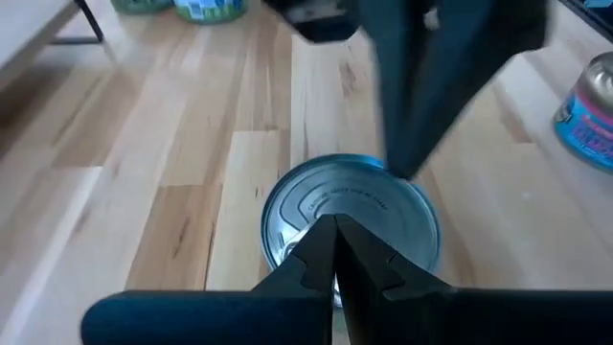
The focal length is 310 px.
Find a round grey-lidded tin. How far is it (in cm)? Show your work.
Pixel: (339, 183)
Endpoints: (263, 211), (434, 213)
Size in pixels = sqrt((434 - 263)^2 + (213 - 211)^2) = 171 px
Real size ≈ 7.6 cm
Distance = focal length * real size / size in pixels = 310 * 7.6 / 171 = 13.8 cm
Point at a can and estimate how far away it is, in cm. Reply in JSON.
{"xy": [584, 115], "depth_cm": 20.0}
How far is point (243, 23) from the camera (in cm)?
34.2
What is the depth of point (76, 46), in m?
0.319
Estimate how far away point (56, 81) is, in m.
0.279
